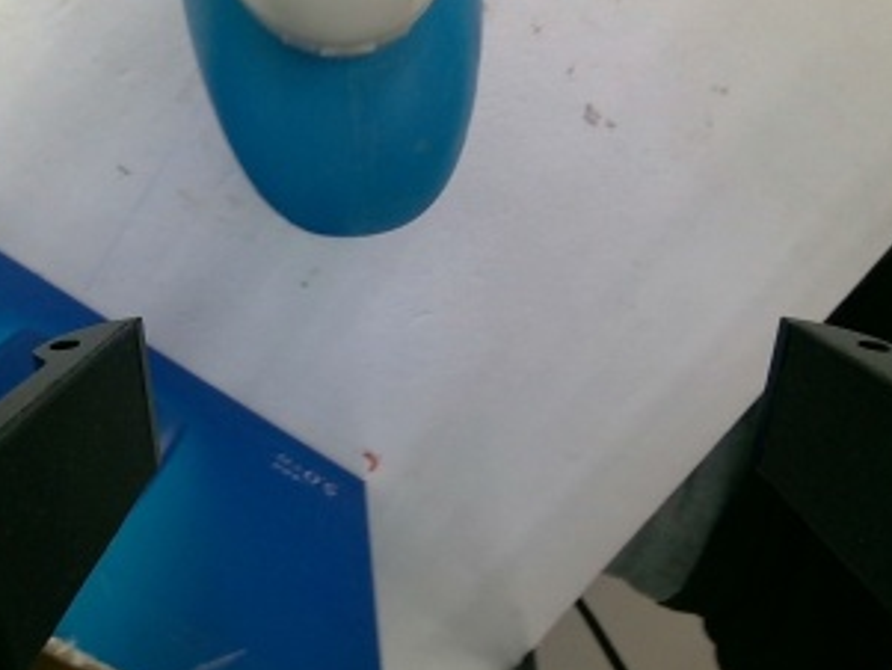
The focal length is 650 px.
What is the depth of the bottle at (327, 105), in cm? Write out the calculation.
Real span ≈ 4.6 cm
Edges: (214, 105), (472, 105)
Span in the image = 472 − 214 = 258 px
Depth = focal length × real span ÷ span in the image = 650 × 4.6 ÷ 258 = 11.6 cm
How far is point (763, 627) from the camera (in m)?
0.439
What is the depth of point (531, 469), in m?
0.326
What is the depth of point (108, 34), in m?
0.252
